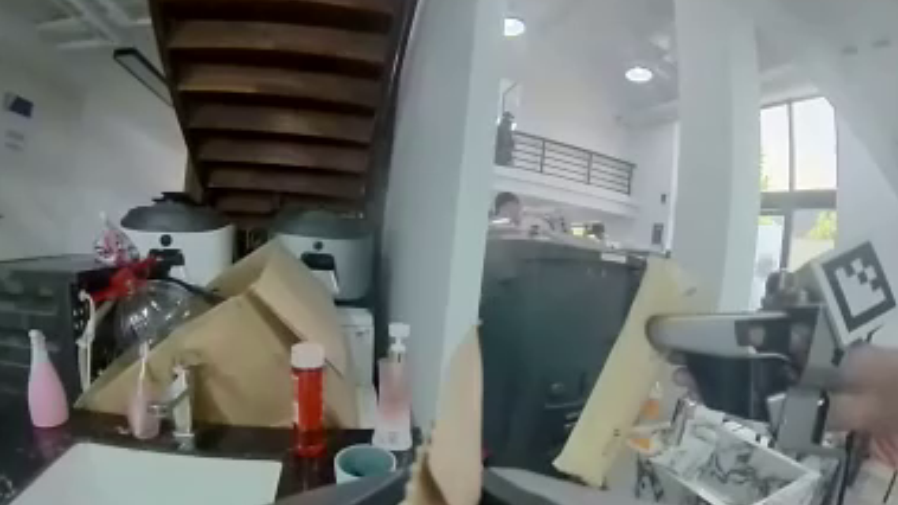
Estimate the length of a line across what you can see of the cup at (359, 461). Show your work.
True size ≈ 8.4 cm
Endpoints: (335, 467), (393, 454)
Size in pixels = √((393 − 335)² + (467 − 454)²) = 59 px
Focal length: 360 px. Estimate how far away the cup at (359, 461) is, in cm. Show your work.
Depth = focal length × true size ÷ size in pixels = 360 × 8.4 ÷ 59 = 51.3 cm
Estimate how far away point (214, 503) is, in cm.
48.0
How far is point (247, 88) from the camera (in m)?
1.731
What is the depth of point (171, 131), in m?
2.946
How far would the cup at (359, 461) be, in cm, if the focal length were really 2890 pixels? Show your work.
Depth = focal length × true size ÷ size in pixels = 2890 × 8.4 ÷ 59 = 411.5 cm
